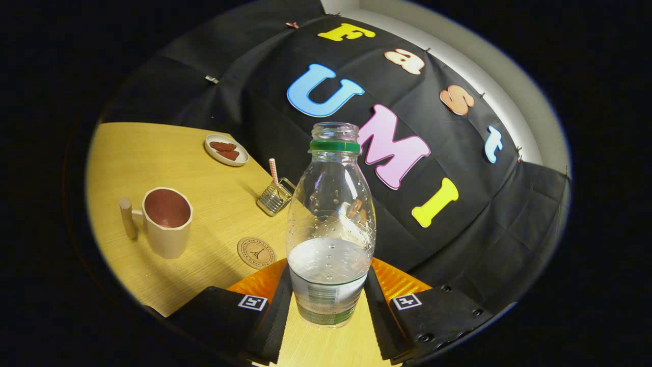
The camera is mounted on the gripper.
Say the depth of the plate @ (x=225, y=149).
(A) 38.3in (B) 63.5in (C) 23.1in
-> C
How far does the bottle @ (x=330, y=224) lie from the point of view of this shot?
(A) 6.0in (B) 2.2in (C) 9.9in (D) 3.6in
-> D
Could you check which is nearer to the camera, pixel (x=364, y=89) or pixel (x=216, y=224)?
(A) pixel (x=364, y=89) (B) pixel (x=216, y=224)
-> B
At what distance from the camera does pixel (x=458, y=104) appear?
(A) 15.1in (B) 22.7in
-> B
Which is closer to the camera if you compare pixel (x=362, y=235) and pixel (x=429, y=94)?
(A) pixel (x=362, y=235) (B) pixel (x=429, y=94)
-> A
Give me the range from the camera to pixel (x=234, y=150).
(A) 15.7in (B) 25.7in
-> B
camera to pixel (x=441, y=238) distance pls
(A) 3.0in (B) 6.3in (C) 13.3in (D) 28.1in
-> D
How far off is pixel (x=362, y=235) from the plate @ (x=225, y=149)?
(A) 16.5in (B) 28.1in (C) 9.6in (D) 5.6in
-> B
